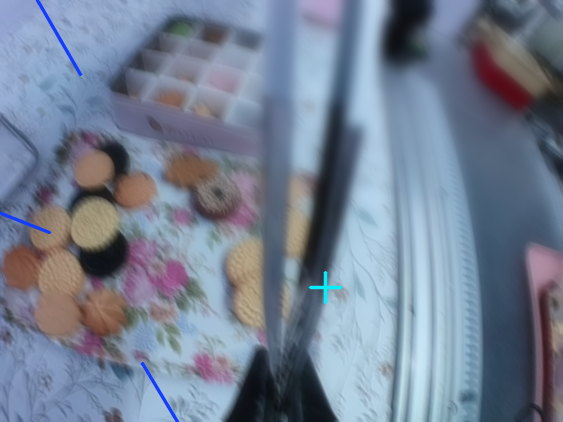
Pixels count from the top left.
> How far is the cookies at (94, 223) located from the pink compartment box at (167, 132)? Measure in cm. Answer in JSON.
{"estimate_cm": 12.2}
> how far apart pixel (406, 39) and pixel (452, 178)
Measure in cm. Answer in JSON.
{"estimate_cm": 33.5}
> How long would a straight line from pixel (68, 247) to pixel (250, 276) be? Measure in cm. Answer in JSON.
{"estimate_cm": 17.2}
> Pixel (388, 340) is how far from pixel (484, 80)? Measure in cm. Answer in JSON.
{"estimate_cm": 72.0}
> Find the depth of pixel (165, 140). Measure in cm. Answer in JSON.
{"estimate_cm": 30.4}
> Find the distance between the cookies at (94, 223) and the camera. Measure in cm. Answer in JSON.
{"estimate_cm": 22.6}
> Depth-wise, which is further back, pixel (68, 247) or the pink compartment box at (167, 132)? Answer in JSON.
{"estimate": "pink compartment box at (167, 132)"}
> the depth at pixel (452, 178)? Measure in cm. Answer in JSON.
{"estimate_cm": 39.4}
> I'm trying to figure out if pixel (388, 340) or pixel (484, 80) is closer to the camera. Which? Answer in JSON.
{"estimate": "pixel (388, 340)"}
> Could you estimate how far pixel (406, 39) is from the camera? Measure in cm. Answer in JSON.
{"estimate_cm": 52.1}
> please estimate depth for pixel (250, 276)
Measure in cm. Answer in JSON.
{"estimate_cm": 23.9}
